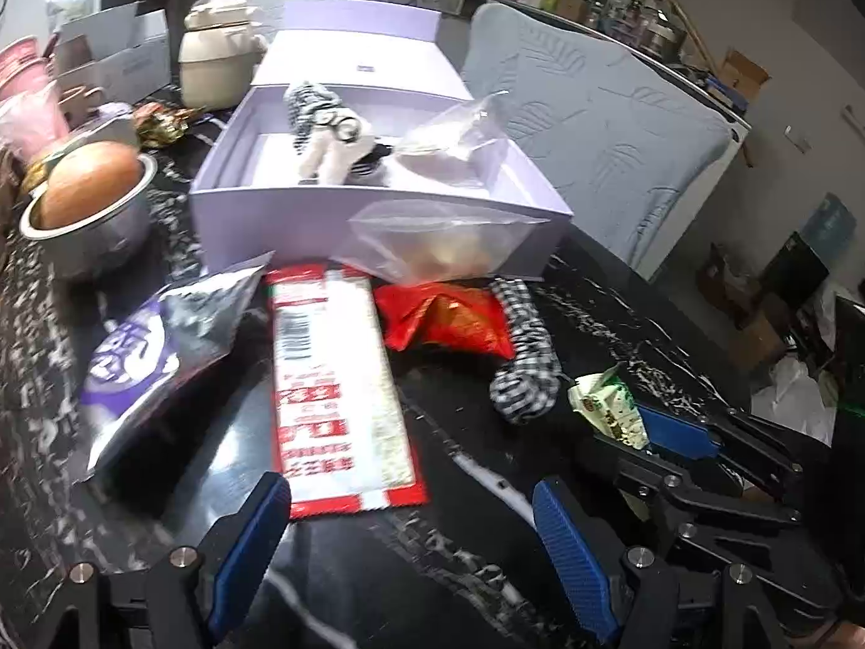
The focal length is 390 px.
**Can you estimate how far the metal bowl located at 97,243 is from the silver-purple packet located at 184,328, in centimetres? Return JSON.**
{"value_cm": 10.3}

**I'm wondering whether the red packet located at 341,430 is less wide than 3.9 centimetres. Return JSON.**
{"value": false}

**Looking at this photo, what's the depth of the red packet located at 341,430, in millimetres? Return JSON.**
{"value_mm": 158}

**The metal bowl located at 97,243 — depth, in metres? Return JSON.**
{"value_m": 0.157}

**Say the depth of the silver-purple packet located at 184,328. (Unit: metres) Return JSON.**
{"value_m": 0.140}

